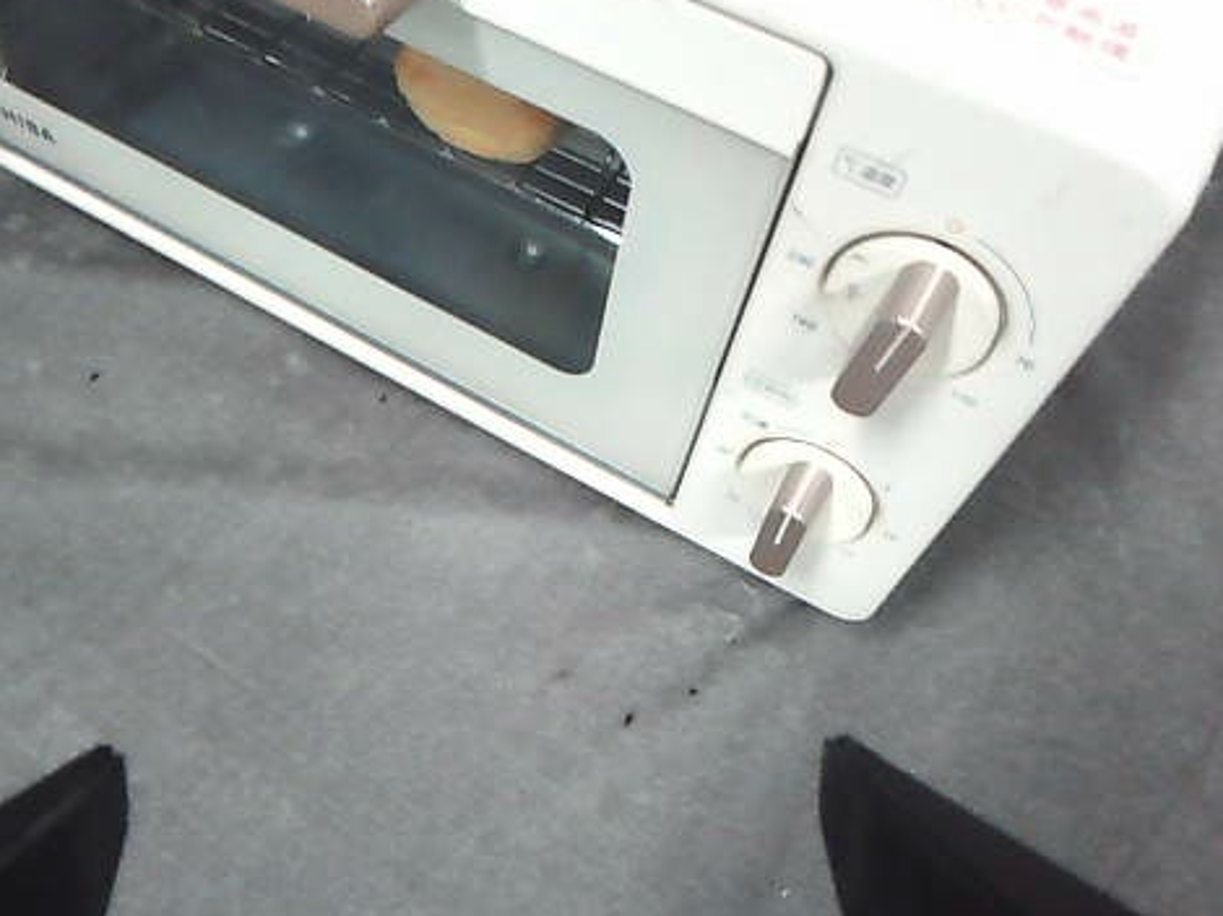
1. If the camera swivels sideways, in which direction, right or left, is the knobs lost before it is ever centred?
Left.
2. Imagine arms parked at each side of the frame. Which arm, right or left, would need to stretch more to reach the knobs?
Left.
